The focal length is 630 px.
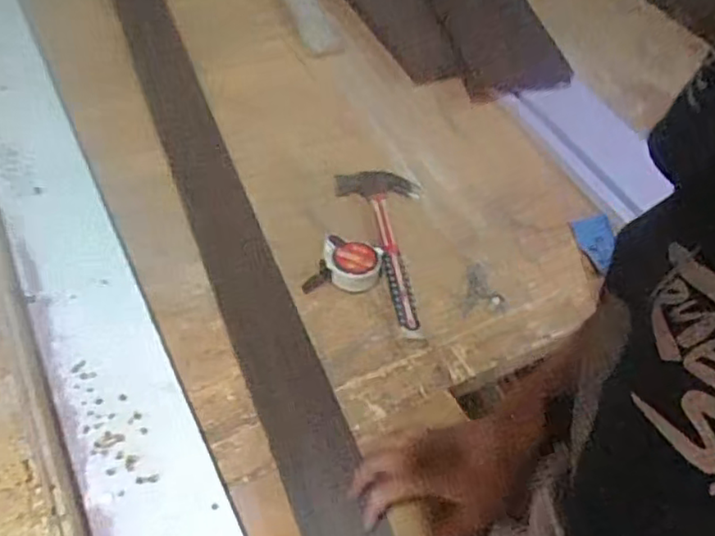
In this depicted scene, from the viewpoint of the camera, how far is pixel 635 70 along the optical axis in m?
1.139

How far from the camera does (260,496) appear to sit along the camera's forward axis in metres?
0.614

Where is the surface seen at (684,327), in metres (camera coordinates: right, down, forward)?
(0.148, 0.027, 0.290)

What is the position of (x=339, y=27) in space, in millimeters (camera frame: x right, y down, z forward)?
(-33, -444, 1161)

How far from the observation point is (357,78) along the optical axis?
3.516 feet

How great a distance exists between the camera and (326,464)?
0.637 meters

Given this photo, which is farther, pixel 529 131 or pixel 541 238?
pixel 529 131

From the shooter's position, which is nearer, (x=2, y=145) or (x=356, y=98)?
(x=2, y=145)

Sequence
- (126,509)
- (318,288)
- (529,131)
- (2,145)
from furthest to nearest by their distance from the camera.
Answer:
1. (529,131)
2. (2,145)
3. (318,288)
4. (126,509)

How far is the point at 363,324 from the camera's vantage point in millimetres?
745

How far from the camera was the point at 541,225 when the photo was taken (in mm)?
866

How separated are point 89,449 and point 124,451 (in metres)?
0.034

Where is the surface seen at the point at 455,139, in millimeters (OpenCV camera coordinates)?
(156, -205, 1010)

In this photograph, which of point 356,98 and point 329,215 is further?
point 356,98

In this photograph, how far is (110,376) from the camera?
0.658m

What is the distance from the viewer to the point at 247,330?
0.724 meters

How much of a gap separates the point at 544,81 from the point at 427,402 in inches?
24.37

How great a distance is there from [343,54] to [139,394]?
713mm

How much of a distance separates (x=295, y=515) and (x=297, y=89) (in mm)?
681

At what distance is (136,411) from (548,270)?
1.717 ft

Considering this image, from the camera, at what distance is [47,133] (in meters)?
0.898

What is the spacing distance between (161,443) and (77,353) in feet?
0.475

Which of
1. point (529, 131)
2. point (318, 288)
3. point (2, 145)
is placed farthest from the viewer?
point (529, 131)
